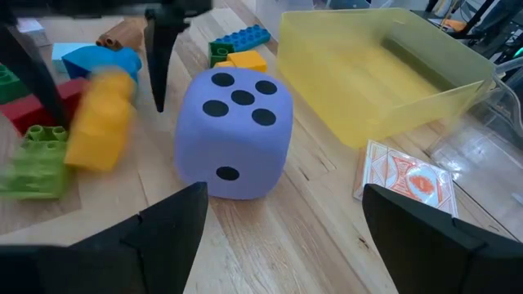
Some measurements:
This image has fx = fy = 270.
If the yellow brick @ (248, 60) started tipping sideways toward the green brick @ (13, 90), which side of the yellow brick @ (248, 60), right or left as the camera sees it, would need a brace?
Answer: left
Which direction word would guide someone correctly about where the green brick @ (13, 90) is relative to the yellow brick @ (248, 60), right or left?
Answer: left
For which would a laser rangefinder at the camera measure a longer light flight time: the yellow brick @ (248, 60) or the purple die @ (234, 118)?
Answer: the yellow brick
